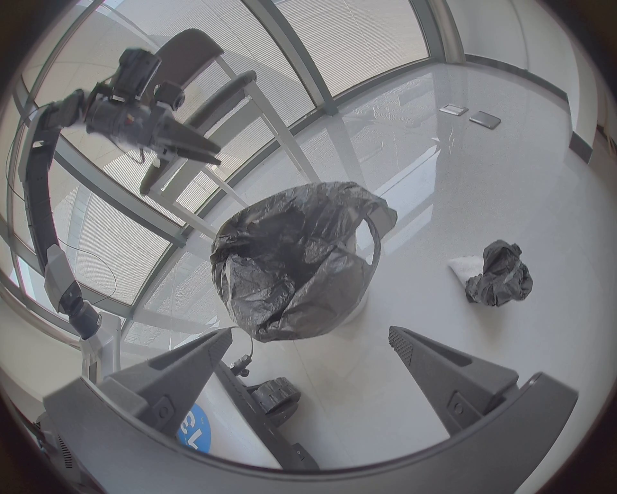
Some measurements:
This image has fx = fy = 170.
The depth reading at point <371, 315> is 34.6 cm.
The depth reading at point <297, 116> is 100.3 cm.
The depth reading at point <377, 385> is 26.8 cm.
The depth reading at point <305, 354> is 37.5 cm.
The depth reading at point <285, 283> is 23.7 cm.
